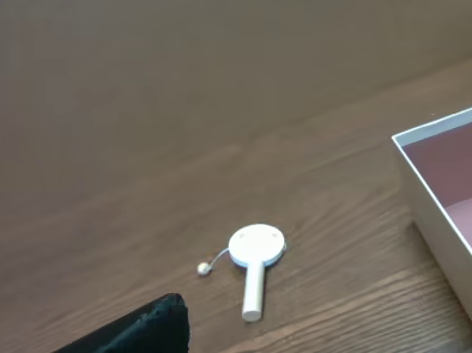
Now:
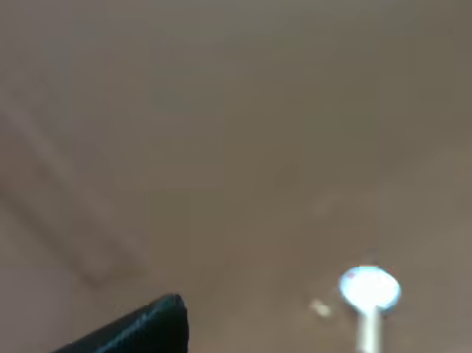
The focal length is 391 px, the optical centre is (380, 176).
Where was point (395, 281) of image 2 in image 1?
[283, 236]
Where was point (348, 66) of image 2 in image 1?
[239, 6]
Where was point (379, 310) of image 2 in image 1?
[264, 266]
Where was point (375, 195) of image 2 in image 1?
[270, 149]
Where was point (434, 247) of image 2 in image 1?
[326, 200]
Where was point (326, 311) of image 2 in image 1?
[206, 269]
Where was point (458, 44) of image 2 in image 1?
out of view
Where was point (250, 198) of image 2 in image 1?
[127, 150]
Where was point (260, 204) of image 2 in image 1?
[139, 157]
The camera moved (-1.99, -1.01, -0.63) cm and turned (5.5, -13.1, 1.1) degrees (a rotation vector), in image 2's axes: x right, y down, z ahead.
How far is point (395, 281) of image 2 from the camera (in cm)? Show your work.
In image 1: (283, 236)
Lens distortion: small
Without the rotation = (283, 236) rotated by (-5.5, 13.1, -1.1) degrees = (375, 274)
Parallax in x = 375 - 395 = -20 px
Pixels from centre = 375 - 380 = -5 px
Depth = (focal length * move right - pixels from centre * move ahead) / parallax = (391 * (-1.99) - (-5) * (-0.63)) / (-20) = (-778.09 - 3.15) / (-20) = -781.24 / (-20) = 39.1 cm
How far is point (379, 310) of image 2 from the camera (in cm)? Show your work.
In image 1: (264, 266)
Lens distortion: small
Without the rotation = (264, 266) rotated by (-5.5, 13.1, -1.1) degrees = (357, 304)
Parallax in x = 357 - 379 = -22 px
Pixels from centre = 357 - 380 = -23 px
Depth = (focal length * move right - pixels from centre * move ahead) / parallax = (391 * (-1.99) - (-23) * (-0.63)) / (-22) = (-778.09 - 14.49) / (-22) = -792.58 / (-22) = 36.0 cm
